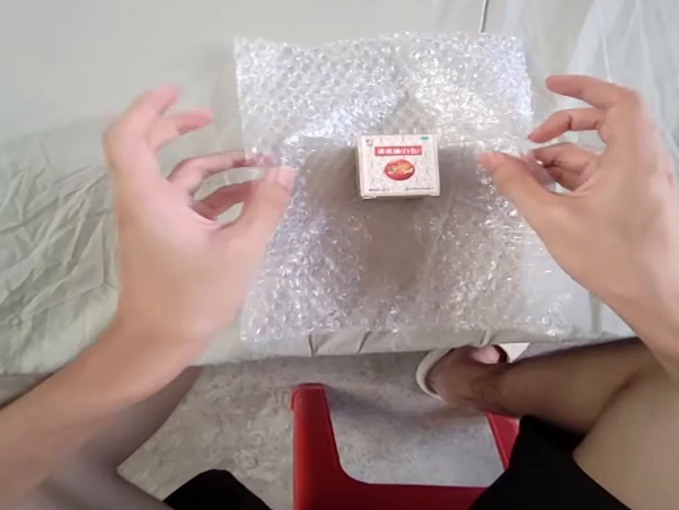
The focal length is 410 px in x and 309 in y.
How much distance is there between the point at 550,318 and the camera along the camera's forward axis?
25.4cm

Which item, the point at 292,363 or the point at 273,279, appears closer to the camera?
the point at 273,279

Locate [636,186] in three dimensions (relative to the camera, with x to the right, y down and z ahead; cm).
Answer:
(12.9, -3.9, 17.2)

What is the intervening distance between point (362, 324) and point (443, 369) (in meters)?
0.52

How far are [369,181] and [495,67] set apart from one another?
0.427ft

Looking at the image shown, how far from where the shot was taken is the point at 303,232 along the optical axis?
0.853 ft

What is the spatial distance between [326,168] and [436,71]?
11.1 centimetres

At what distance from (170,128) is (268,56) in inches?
3.84

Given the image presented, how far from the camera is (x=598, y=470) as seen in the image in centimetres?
38.9

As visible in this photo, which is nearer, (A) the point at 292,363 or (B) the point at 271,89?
(B) the point at 271,89

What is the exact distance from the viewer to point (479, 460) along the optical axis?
33.30 inches

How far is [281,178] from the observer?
21.1 centimetres

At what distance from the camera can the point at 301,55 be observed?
249 millimetres

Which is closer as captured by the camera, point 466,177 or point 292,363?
point 466,177

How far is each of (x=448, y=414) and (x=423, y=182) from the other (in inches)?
29.91

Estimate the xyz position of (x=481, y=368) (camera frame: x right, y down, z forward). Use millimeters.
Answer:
(195, 196, 618)

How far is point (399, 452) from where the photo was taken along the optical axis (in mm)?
849

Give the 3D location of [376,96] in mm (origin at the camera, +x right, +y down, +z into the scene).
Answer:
(25, -139, 251)

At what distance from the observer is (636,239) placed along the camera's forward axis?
0.570 ft

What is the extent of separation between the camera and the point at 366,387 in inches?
32.48

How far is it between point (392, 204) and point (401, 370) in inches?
25.05
